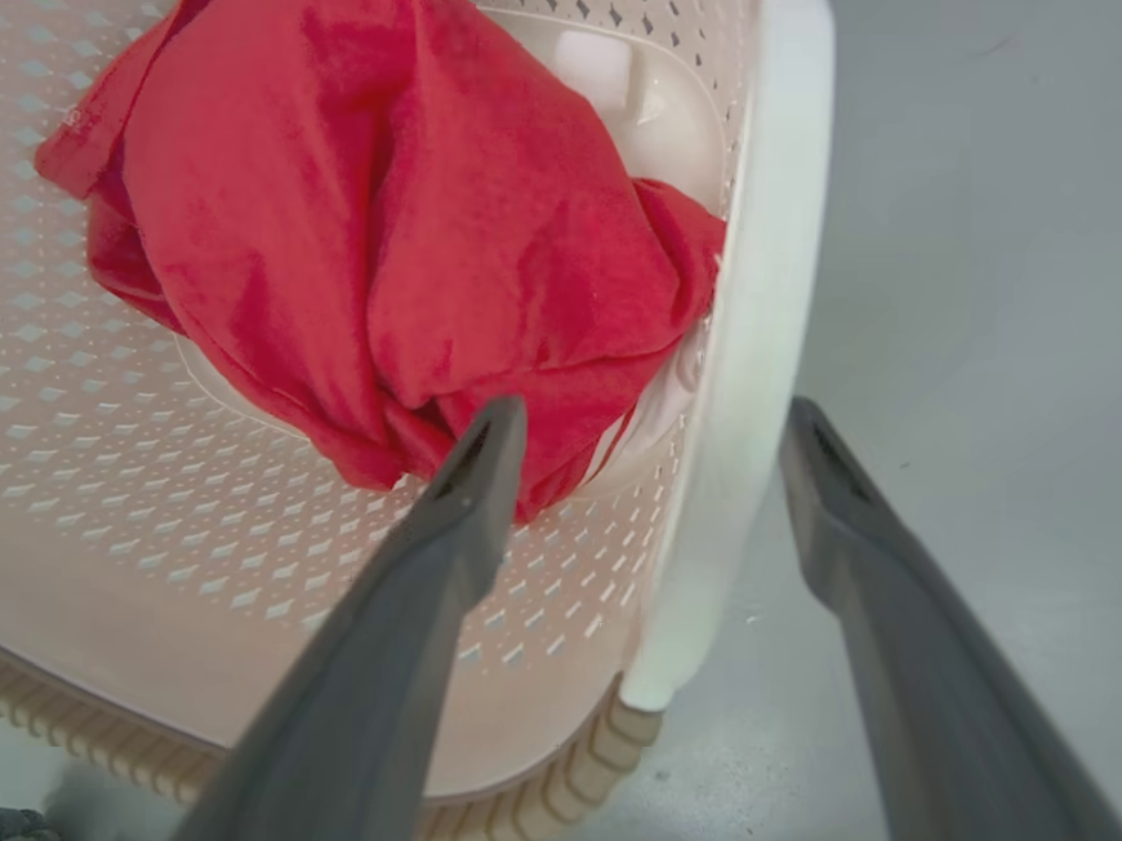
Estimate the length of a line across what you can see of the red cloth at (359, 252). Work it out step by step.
Physical size: about 14.5 cm
Endpoints: (245, 395), (522, 48)
Apparent size = sqrt((522 - 245)^2 + (395 - 48)^2) = 444 px
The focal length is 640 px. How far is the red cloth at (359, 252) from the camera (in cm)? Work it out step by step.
Distance = focal length * physical size / apparent size = 640 * 14.5 / 444 = 20.9 cm
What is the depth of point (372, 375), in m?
0.222
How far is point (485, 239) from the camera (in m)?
0.197
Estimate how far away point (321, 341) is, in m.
0.217
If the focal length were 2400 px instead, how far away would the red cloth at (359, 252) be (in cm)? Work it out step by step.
Distance = focal length * physical size / apparent size = 2400 * 14.5 / 444 = 78.4 cm
